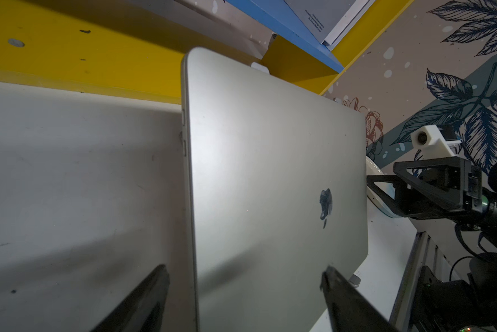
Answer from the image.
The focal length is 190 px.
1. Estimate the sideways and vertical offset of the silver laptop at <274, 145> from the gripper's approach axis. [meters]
Go 0.020 m to the right and 0.038 m up.
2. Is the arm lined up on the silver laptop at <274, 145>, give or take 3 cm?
No
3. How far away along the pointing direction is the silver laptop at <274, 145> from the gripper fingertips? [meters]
Still 0.068 m.
